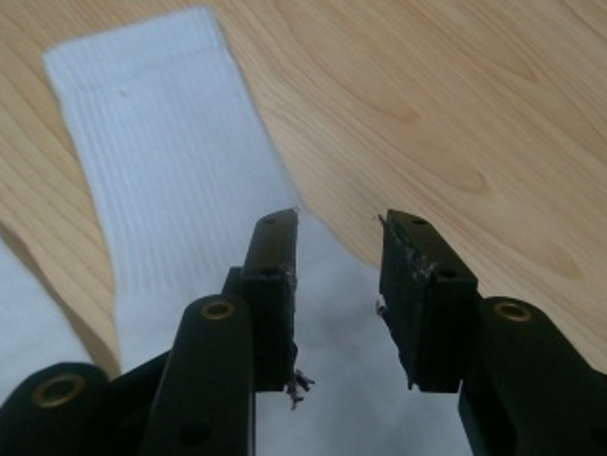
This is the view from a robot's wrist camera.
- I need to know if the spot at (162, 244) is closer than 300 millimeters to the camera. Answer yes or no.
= Yes.
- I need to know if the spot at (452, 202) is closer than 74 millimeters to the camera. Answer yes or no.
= No.
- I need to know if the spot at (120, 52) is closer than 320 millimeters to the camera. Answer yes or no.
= Yes.
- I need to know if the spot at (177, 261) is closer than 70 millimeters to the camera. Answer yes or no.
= No.
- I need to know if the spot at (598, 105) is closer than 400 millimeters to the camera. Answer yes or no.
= Yes.
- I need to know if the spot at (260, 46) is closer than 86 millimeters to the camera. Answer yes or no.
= No.
